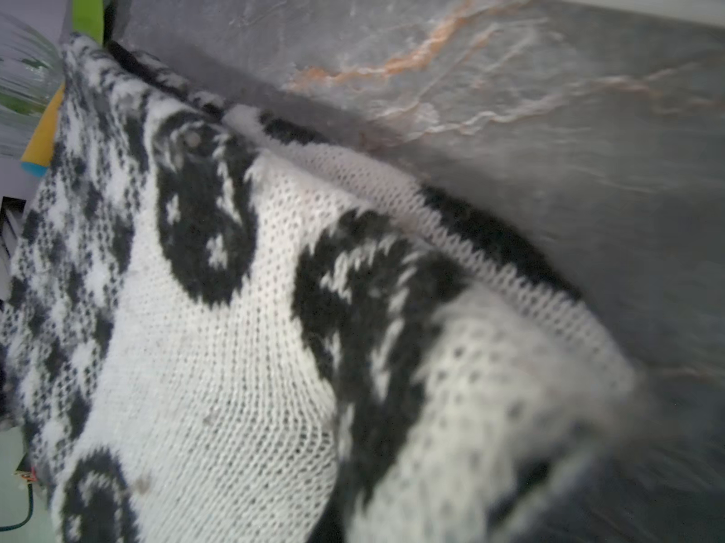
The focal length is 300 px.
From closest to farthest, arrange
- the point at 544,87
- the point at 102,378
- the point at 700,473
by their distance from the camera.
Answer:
the point at 700,473 → the point at 544,87 → the point at 102,378

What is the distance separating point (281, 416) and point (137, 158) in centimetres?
11.4

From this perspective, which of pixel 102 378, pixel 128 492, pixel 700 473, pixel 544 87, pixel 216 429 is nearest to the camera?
pixel 700 473

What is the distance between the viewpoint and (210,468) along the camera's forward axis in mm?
105

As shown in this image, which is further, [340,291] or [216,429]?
[216,429]

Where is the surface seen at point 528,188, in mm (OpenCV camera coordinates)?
(49, -23, 85)

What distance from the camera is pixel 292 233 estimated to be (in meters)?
0.085

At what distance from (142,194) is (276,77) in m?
0.076

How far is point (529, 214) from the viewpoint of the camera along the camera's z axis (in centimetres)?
8.4

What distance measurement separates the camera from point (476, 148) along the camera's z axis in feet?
0.307

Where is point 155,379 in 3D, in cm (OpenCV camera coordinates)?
(-7.9, 3.9, 12.5)

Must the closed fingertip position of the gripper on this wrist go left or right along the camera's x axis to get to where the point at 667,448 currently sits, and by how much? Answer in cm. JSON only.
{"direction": "right", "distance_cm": 6.3}

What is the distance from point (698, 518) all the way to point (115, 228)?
0.716ft

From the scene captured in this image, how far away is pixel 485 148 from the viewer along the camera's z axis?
3.62 inches

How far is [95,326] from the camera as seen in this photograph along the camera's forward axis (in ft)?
0.520

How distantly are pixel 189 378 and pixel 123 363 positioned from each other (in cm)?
4.9

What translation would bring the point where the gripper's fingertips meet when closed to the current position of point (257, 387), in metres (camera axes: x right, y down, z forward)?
(-0.040, -0.016, 0.002)

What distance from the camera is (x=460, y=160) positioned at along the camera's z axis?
0.096 m

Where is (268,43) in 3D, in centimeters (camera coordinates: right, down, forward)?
(-4.5, -10.4, 15.2)

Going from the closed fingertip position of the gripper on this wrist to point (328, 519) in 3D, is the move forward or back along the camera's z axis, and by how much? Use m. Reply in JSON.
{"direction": "back", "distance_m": 0.036}

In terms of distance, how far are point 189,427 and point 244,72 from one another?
0.154 metres

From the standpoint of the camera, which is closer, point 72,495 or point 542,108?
point 542,108

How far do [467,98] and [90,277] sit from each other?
0.191 m

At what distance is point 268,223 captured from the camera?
8.9cm

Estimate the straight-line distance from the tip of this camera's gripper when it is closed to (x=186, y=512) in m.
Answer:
0.073

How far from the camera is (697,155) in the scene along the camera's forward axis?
6.5 centimetres

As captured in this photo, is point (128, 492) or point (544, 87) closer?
point (544, 87)
